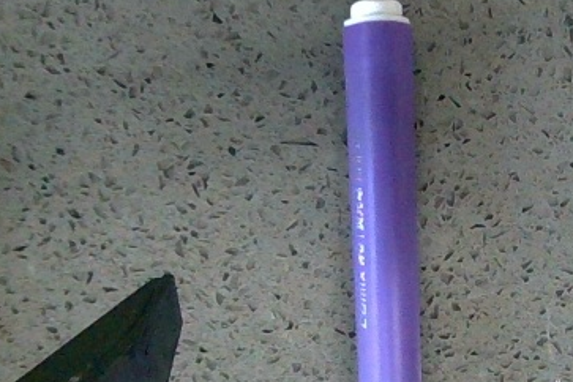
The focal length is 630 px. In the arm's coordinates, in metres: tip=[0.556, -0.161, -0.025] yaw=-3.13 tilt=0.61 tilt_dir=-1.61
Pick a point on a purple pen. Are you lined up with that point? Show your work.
Purple pen: at (385, 242)
Going straight down, the gripper lands at: (396, 278)
Gap right in the image ~ -0.003 m
Gap up in the image ~ 0.009 m
Image right, in the arm's axes = (cos(yaw), sin(yaw)) = (cos(-3.13), sin(-3.13)) = (-1.000, -0.012)
Image up, in the arm's axes = (-sin(yaw), cos(yaw)) = (0.012, -1.000)
Move = gap right * image right + gap up * image up = -0.003 * (-1.000, -0.012) + 0.009 * (0.012, -1.000) = (0.003, -0.009) m
Target = tip + move = (0.556, -0.161) + (0.003, -0.009) = (0.559, -0.170) m
Distance to move = sqrt(0.003**2 + (-0.009)**2) = 0.009 m
Lined up (within 0.02 m)? 0.009 < 0.02, so yes
